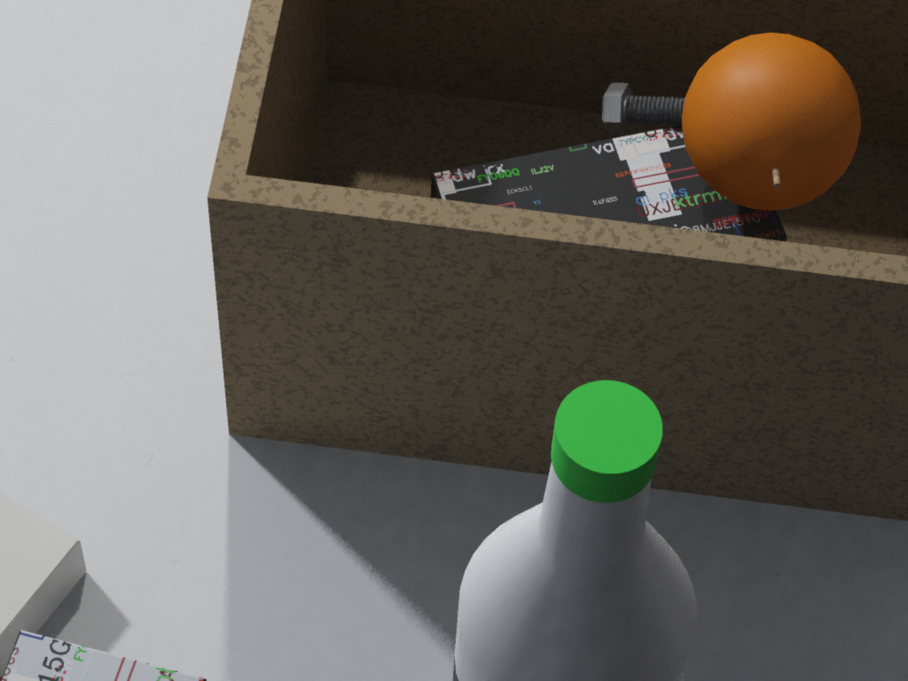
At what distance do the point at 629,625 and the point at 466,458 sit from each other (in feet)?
0.916

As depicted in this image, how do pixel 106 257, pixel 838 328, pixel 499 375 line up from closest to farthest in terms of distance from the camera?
pixel 838 328 → pixel 499 375 → pixel 106 257

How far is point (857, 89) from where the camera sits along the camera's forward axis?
108.0cm

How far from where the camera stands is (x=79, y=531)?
3.281ft

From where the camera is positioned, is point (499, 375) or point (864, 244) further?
point (864, 244)

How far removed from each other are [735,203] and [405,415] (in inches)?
6.26

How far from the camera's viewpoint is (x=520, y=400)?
97.3 centimetres

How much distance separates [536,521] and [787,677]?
268 millimetres

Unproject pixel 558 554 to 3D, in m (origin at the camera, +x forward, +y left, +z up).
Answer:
(0.726, -0.031, -0.063)

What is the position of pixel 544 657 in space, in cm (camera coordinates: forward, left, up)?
(75.2, -2.7, -9.7)

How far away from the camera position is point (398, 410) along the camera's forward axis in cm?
99.2

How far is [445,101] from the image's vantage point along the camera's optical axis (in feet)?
3.670

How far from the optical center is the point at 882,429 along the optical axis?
3.139 ft

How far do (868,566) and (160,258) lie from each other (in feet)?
1.083

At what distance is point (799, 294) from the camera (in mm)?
886

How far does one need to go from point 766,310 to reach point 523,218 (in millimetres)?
96

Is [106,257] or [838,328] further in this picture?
[106,257]

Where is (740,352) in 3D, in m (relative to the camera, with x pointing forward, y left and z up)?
(0.923, -0.107, -0.004)

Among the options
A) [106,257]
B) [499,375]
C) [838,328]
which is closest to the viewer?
[838,328]

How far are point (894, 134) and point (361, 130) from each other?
239 millimetres

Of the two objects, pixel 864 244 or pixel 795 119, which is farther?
pixel 864 244

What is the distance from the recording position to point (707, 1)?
1.044m

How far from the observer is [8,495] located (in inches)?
39.68
